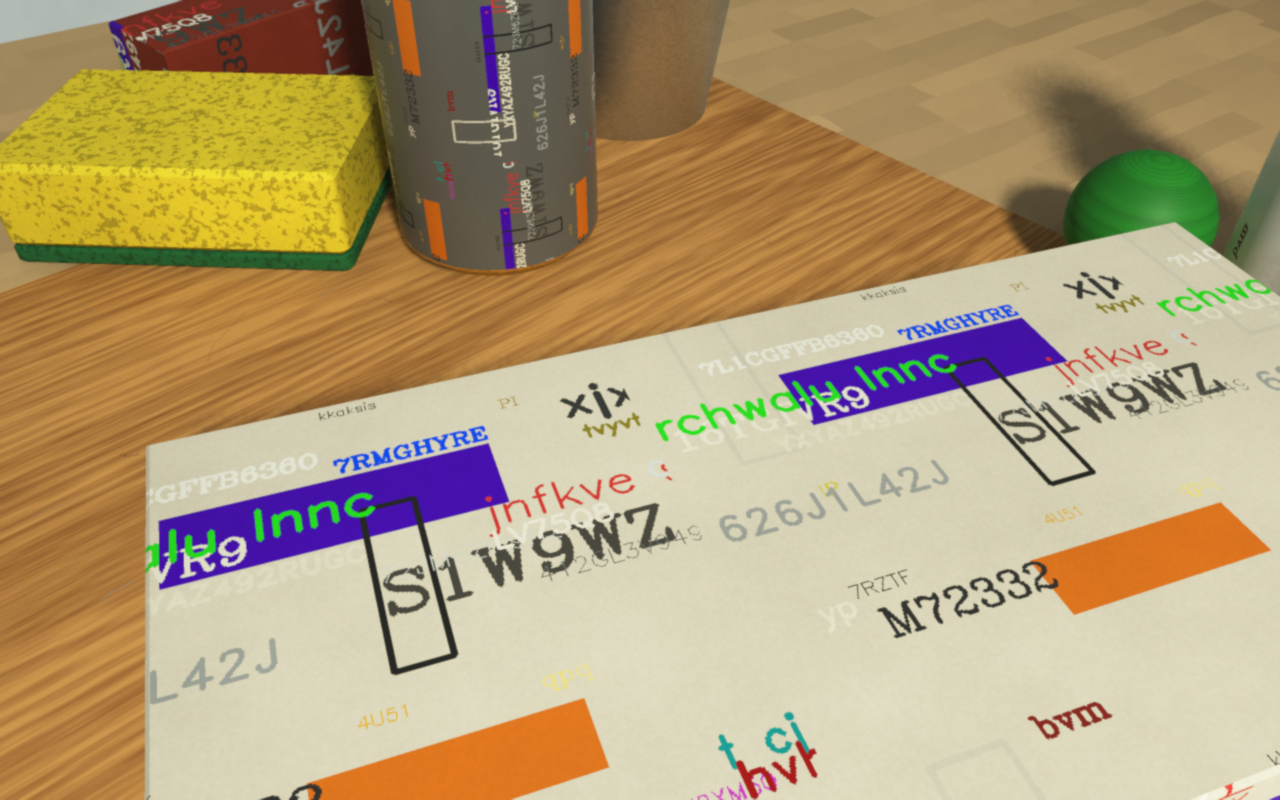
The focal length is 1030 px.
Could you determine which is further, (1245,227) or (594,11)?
(594,11)

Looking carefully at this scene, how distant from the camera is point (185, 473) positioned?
0.563 ft

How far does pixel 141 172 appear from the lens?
308 mm

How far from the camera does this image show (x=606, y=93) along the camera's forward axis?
380mm

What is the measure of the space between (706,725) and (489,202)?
0.669 ft

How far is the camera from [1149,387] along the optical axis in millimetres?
189

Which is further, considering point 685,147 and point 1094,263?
point 685,147

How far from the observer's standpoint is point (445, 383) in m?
0.189

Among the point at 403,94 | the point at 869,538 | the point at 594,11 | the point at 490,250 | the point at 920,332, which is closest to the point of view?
the point at 869,538

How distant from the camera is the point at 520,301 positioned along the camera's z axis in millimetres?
317

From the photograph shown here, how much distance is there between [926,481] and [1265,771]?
0.201 ft

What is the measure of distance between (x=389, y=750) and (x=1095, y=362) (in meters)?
0.144

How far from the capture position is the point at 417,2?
0.878ft

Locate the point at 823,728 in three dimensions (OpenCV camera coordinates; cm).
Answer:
(2.4, 4.4, 13.7)

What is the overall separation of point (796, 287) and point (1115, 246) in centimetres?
11.3

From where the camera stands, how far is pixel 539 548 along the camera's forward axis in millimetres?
160

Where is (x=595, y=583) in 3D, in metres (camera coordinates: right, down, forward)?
(-0.007, 0.028, 0.155)
